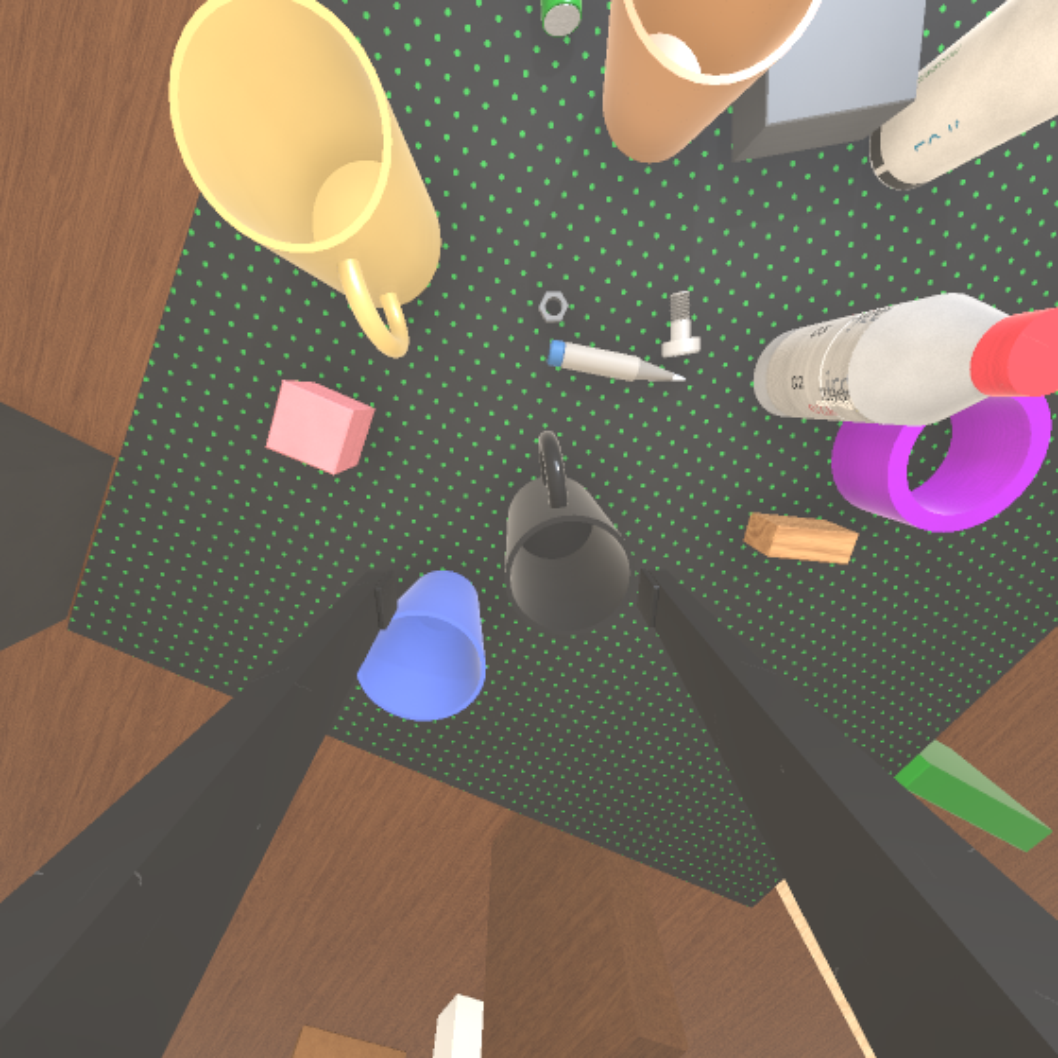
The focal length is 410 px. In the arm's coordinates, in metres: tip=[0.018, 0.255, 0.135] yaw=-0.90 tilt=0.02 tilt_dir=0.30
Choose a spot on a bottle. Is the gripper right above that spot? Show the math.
Bottle: at (909, 361)
Going straight down, the gripper lands at: (516, 485)
Gap right in the image ≈ 0.170 m
Gap up in the image ≈ 0.076 m
Image right, in the arm's axes = (cos(yaw), sin(yaw)) = (cos(-0.90), sin(-0.90)) = (0.622, -0.783)
Image up, in the arm's axes = (-sin(yaw), cos(yaw)) = (0.783, 0.622)
Move = gap right × image right + gap up × image up = 0.170 × (0.622, -0.783) + 0.076 × (0.783, 0.622) = (0.165, -0.086) m
Goal = tip + move = (0.018, 0.255) + (0.165, -0.086) = (0.183, 0.169) m
Distance to move = √(0.165² + (-0.086)²) = 0.186 m
Lined up (within 0.02 m)? 0.186 ≥ 0.02, so no
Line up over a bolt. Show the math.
Bolt: at (681, 327)
Going straight down, the gripper lands at: (516, 485)
Gap right in the image ≈ 0.103 m
Gap up in the image ≈ 0.103 m
Image right, in the arm's axes = (cos(yaw), sin(yaw)) = (cos(-0.90), sin(-0.90)) = (0.622, -0.783)
Image up, in the arm's axes = (-sin(yaw), cos(yaw)) = (0.783, 0.622)
Move = gap right × image right + gap up × image up = 0.103 × (0.622, -0.783) + 0.103 × (0.783, 0.622) = (0.145, -0.017) m
Goal = tip + move = (0.018, 0.255) + (0.145, -0.017) = (0.163, 0.238) m
Distance to move = √(0.145² + (-0.017)²) = 0.146 m
Already lined up (within 0.02 m)? 0.146 ≥ 0.02, so no
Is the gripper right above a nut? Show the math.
Nut: at (552, 297)
Going straight down, the gripper lands at: (516, 485)
Gap right in the image ≈ 0.024 m
Gap up in the image ≈ 0.122 m
Image right, in the arm's axes = (cos(yaw), sin(yaw)) = (cos(-0.90), sin(-0.90)) = (0.622, -0.783)
Image up, in the arm's axes = (-sin(yaw), cos(yaw)) = (0.783, 0.622)
Move = gap right × image right + gap up × image up = 0.024 × (0.622, -0.783) + 0.122 × (0.783, 0.622) = (0.110, 0.057) m
Goal = tip + move = (0.018, 0.255) + (0.110, 0.057) = (0.128, 0.312) m
Distance to move = √(0.110² + 0.057²) = 0.124 m
Lined up (within 0.02 m)? 0.124 ≥ 0.02, so no
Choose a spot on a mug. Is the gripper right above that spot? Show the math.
Mug: at (565, 554)
Going straight down, the gripper lands at: (516, 485)
Gap right in the image ≈ 0.037 m
Gap up in the image ≈ -0.053 m
Image right, in the arm's axes = (cos(yaw), sin(yaw)) = (cos(-0.90), sin(-0.90)) = (0.622, -0.783)
Image up, in the arm's axes = (-sin(yaw), cos(yaw)) = (0.783, 0.622)
Move = gap right × image right + gap up × image up = 0.037 × (0.622, -0.783) + (-0.053) × (0.783, 0.622) = (-0.018, -0.062) m
Goal = tip + move = (0.018, 0.255) + (-0.018, -0.062) = (0.000, 0.193) m
Distance to move = √((-0.018)² + (-0.062)²) = 0.065 m
Lined up (within 0.02 m)? 0.065 ≥ 0.02, so no
